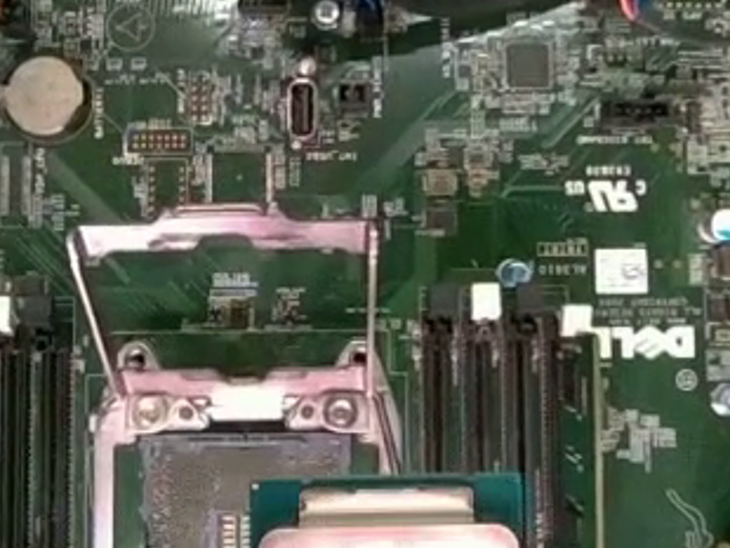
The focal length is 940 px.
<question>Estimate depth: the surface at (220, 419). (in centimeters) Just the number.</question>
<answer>22.8</answer>
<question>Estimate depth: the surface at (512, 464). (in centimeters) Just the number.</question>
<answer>23.4</answer>
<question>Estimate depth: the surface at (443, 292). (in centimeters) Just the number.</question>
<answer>22.9</answer>
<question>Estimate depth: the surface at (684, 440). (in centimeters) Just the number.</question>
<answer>24.0</answer>
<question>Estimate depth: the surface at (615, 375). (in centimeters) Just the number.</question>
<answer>24.0</answer>
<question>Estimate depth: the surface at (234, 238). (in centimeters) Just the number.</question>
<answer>23.6</answer>
